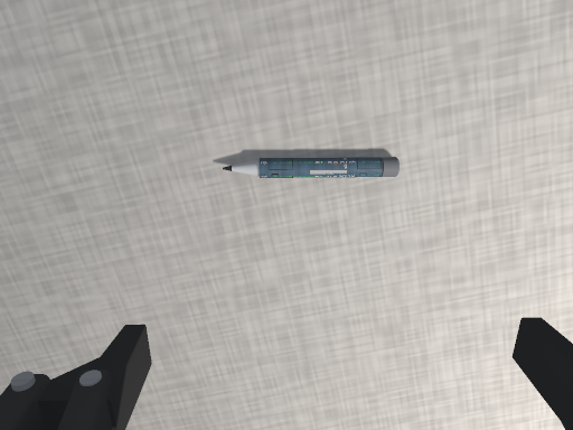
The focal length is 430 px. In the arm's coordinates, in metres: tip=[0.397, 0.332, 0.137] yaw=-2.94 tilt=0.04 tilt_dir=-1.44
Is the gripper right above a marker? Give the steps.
Marker: at (319, 167)
Spot straight below the gripper: (301, 181)
Error right in the image ≈ 0.011 m
Error up in the image ≈ 0.012 m
Image right, in the arm's axes = (cos(yaw), sin(yaw)) = (cos(-2.94), sin(-2.94)) = (-0.980, -0.200)
Image up, in the arm's axes = (-sin(yaw), cos(yaw)) = (0.200, -0.980)
Move = error right × image right + error up × image up = 0.011 × (-0.980, -0.200) + 0.012 × (0.200, -0.980) = (-0.008, -0.014) m
Goal = tip + move = (0.397, 0.332) + (-0.008, -0.014) = (0.389, 0.318) m
Distance to move = √((-0.008)² + (-0.014)²) = 0.016 m
Lined up (within 0.02 m)? 0.016 < 0.02, so yes
